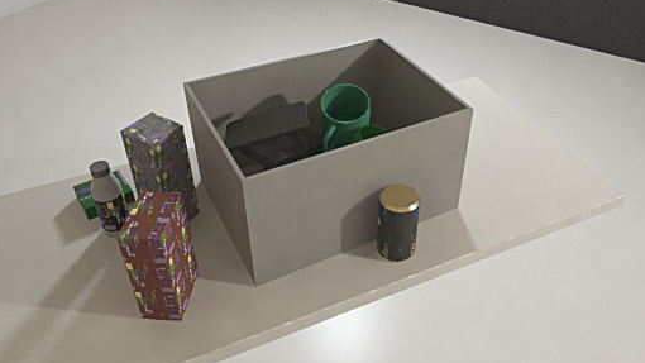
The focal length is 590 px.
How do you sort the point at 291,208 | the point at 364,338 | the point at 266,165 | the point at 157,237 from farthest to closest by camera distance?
the point at 364,338 > the point at 266,165 > the point at 291,208 > the point at 157,237

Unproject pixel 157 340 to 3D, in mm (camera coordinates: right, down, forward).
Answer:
(-240, 231, 891)

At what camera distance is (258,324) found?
0.907m

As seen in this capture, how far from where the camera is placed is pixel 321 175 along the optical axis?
881 millimetres

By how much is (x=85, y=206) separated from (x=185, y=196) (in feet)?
0.610

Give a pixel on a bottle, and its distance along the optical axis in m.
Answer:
(108, 199), 0.998 m

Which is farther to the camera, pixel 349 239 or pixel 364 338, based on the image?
pixel 364 338

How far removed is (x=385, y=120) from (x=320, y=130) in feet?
0.459

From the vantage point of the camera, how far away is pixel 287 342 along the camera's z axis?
181.3cm

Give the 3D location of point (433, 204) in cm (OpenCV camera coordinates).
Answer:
(19.9, 4.1, 104.9)

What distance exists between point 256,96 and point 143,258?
1.304 ft

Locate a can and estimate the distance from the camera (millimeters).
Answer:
(397, 221), 928 millimeters

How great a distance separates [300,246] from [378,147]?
0.204 meters

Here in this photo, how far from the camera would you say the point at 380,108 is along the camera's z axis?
1243 mm

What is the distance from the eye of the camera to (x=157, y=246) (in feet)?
2.663

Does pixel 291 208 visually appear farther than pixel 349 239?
No

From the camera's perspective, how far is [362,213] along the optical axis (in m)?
0.974

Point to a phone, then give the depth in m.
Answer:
[267, 125], 1.003 m

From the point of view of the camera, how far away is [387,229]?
94.8 centimetres

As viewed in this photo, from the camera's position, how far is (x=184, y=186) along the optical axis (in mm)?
1030
